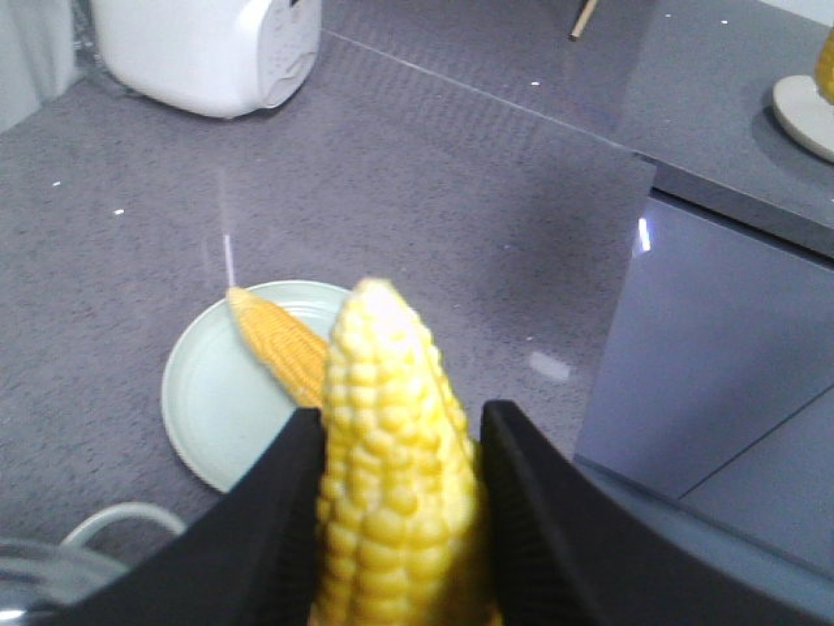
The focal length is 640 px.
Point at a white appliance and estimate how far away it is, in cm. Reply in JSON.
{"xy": [206, 58], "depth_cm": 63.6}
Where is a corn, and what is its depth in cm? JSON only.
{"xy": [282, 342], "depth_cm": 49.5}
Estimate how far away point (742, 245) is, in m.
0.851
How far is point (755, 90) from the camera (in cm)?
95.6
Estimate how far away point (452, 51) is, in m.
0.887
